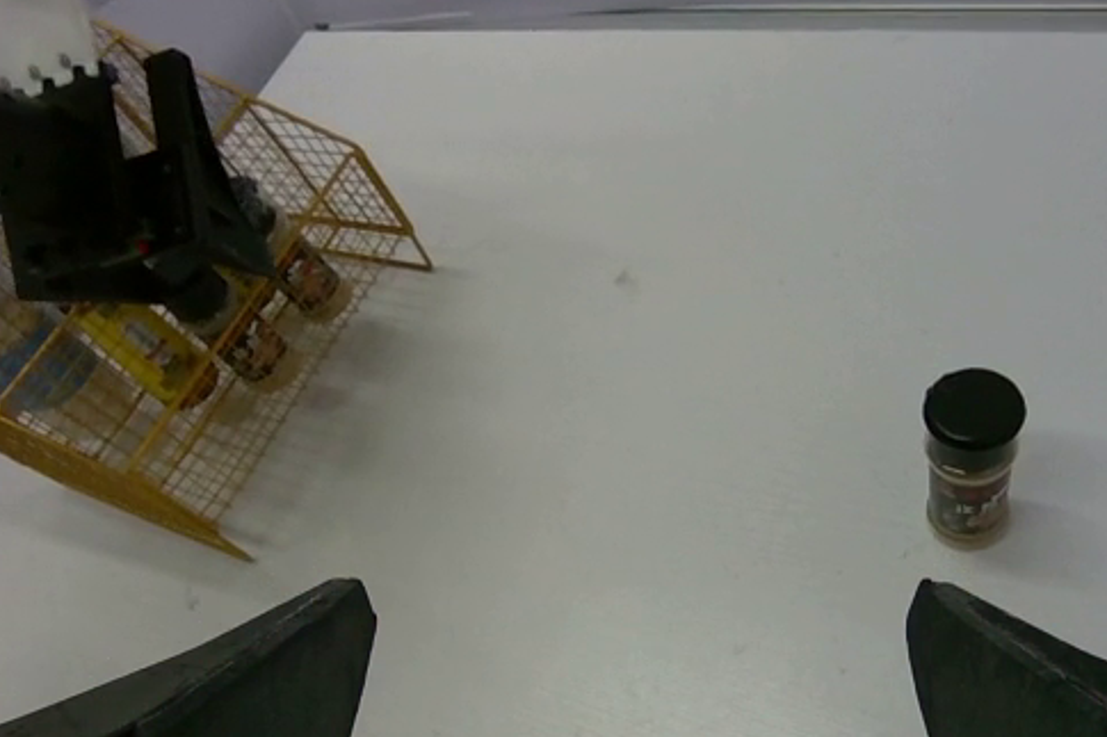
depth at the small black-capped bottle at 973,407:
37.3 cm
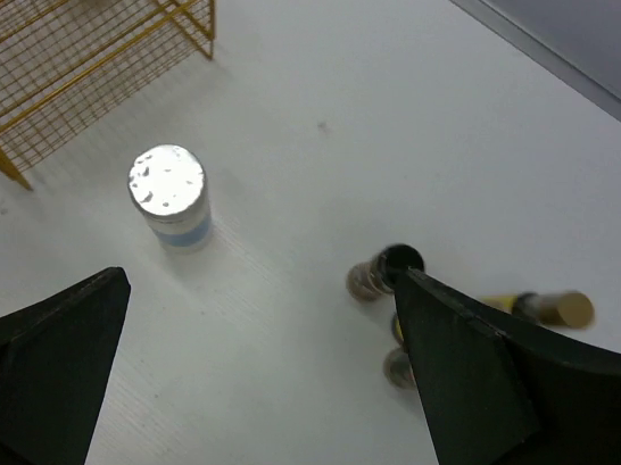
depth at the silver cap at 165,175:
32.9 cm
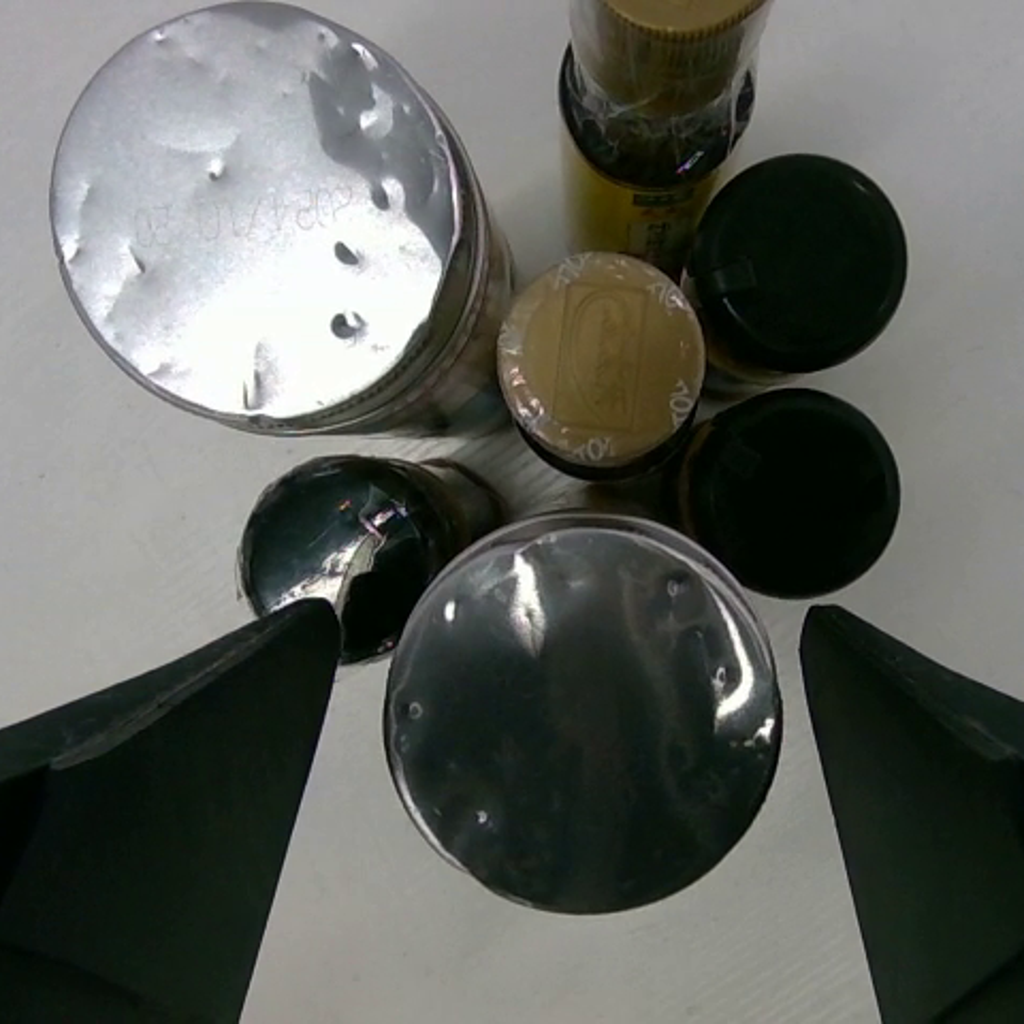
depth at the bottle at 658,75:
12.0 cm
